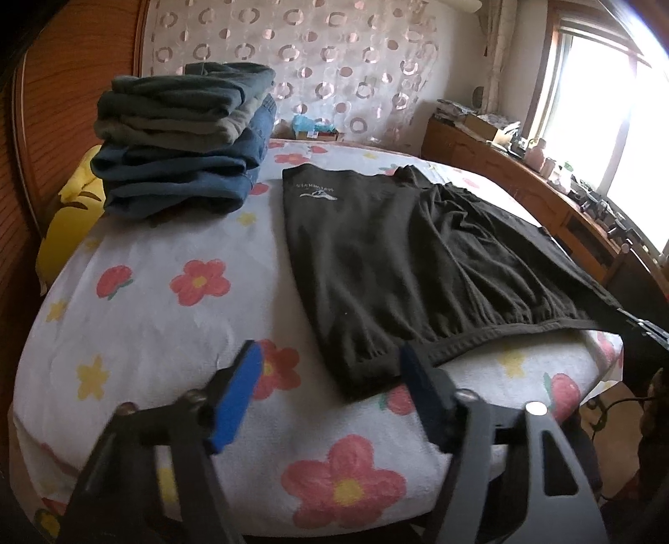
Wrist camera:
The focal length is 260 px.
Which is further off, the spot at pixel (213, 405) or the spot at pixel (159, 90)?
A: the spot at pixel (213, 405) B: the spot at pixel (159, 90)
B: the spot at pixel (159, 90)
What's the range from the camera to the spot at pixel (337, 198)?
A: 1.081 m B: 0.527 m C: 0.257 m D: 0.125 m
C: 0.257 m
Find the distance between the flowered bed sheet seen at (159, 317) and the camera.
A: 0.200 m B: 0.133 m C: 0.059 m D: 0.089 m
B: 0.133 m
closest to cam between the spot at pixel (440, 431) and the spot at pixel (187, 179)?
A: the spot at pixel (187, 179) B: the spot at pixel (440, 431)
B: the spot at pixel (440, 431)
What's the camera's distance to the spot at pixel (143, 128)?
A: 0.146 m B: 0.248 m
A: 0.146 m
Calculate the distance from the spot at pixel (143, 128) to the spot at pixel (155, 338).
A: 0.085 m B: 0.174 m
B: 0.174 m
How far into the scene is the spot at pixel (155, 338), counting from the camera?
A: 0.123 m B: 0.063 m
A: 0.123 m
